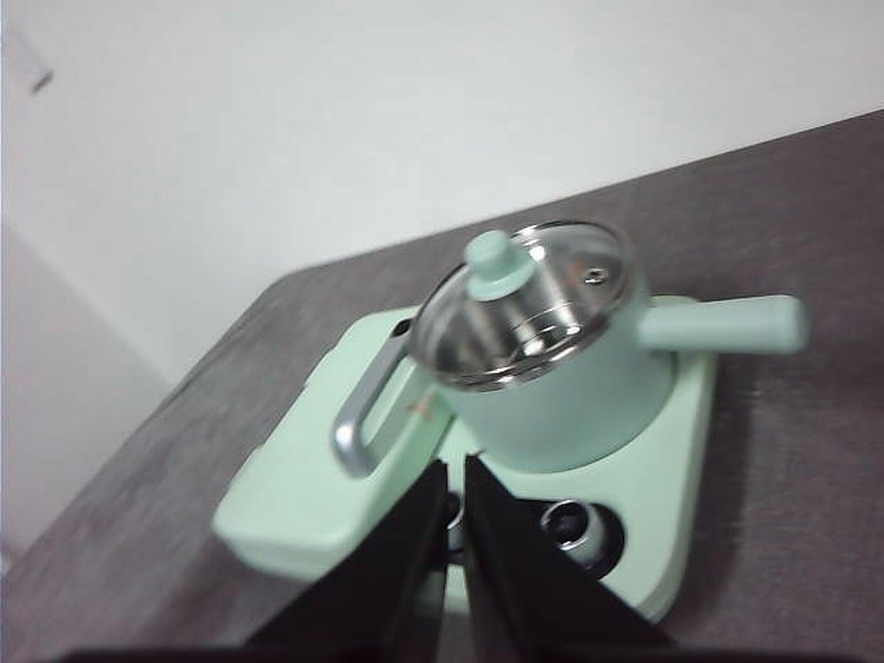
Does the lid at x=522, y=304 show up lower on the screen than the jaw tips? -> No
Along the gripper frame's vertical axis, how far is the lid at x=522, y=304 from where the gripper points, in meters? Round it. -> Down 0.06 m
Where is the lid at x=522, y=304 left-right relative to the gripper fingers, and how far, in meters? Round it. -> Right 0.04 m
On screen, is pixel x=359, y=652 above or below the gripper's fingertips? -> Below
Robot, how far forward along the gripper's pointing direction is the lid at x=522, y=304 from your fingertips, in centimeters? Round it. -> About 28 cm
